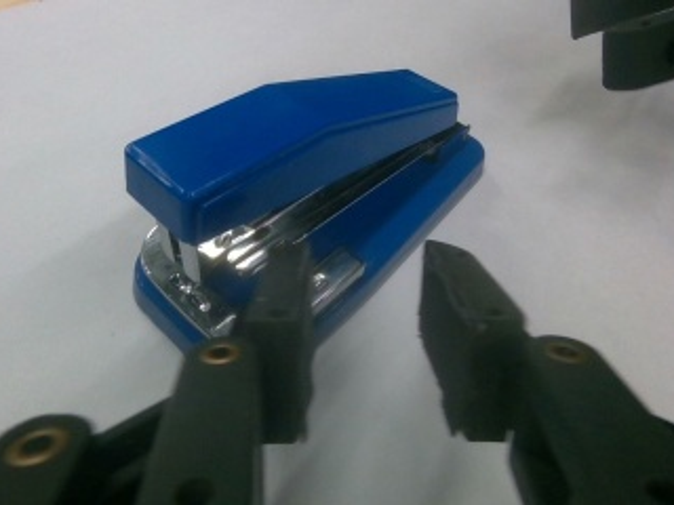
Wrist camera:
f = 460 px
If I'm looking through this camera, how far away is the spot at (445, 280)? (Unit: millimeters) 87
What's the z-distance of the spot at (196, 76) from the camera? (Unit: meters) 0.208
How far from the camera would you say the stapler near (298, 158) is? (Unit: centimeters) 10.2
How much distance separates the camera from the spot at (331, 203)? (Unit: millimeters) 132
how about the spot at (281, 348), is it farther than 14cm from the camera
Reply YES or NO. NO
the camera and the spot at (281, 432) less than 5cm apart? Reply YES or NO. NO
